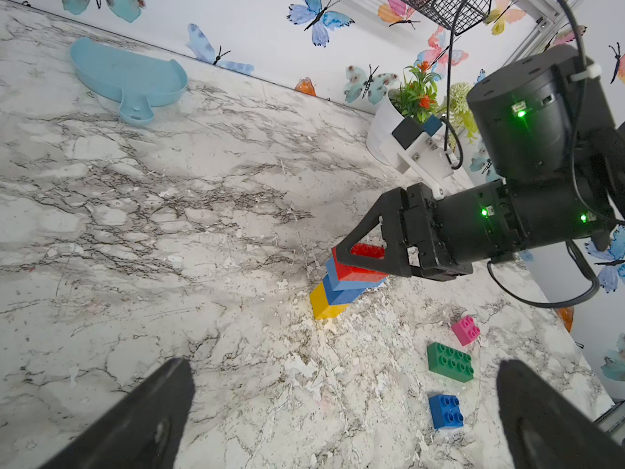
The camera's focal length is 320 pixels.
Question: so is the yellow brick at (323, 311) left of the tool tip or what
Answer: yes

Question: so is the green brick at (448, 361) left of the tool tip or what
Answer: no

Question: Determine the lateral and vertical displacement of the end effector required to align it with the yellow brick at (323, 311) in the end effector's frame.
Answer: left by 2.0 centimeters, down by 19.6 centimeters

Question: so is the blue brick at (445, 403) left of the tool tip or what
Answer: no

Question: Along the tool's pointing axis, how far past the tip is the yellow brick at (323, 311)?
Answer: 21.0 centimeters

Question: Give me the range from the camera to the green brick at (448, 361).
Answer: 43.2 centimeters

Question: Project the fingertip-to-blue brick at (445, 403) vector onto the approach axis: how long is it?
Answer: 17.3 centimeters

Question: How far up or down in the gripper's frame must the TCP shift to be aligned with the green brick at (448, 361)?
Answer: down by 30.0 centimeters

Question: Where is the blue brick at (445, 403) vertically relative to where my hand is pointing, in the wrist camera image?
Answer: down by 30.1 centimeters

